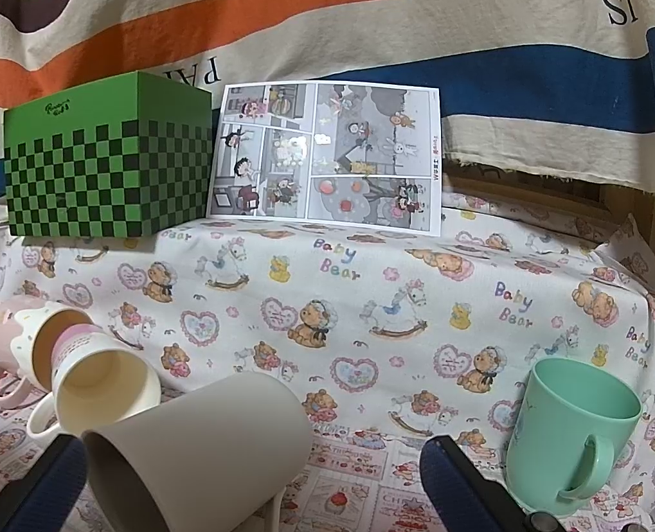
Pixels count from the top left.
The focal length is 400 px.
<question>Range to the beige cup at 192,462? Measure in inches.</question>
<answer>5.8 inches, roughly.</answer>
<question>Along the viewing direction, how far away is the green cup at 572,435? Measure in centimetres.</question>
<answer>The depth is 18.8 centimetres.</answer>
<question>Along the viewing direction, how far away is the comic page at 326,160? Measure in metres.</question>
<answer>I'd say 0.374 metres.</answer>
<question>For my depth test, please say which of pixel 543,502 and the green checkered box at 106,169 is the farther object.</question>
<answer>The green checkered box at 106,169.</answer>
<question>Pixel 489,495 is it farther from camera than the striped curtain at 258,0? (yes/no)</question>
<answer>No</answer>
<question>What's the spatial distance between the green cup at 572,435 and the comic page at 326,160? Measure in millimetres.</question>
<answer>About 309 millimetres, straight-line.</answer>
